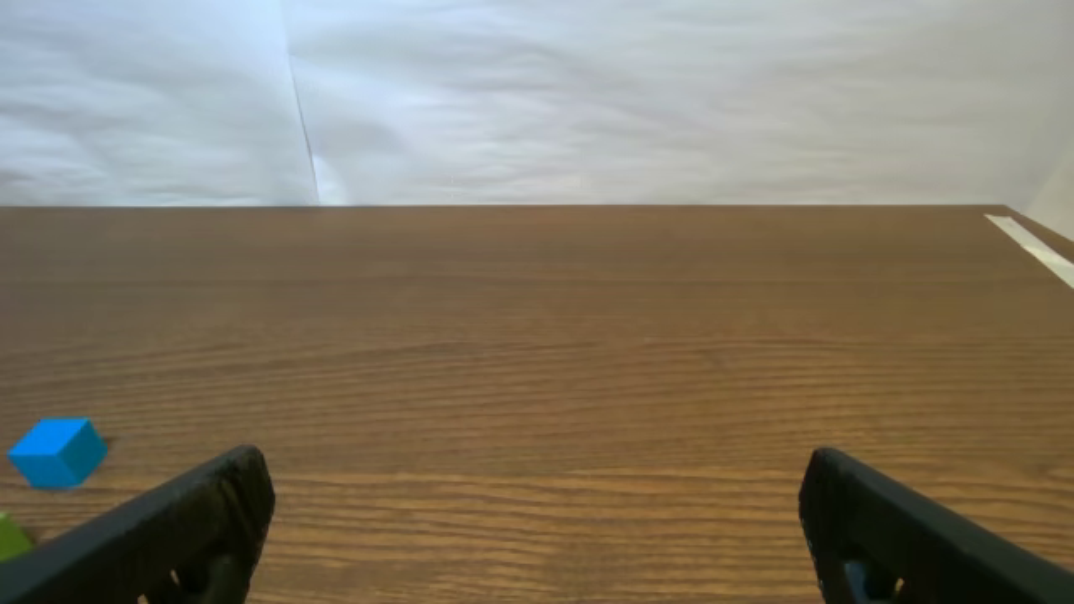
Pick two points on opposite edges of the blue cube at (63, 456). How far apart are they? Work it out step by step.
Actual size ~ 4.0 cm
Edges: (34, 426), (85, 478)
Size in the image = sqrt((85 - 34)**2 + (478 - 426)**2) = 73 px
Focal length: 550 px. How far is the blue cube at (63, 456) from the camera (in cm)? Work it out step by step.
Depth = focal length * actual size / size in the image = 550 * 4.0 / 73 = 30.1 cm
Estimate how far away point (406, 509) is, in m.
0.292
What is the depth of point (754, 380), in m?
0.380
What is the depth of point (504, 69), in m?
0.553
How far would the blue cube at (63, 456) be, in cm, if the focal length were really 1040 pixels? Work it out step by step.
Depth = focal length * actual size / size in the image = 1040 * 4.0 / 73 = 57.0 cm
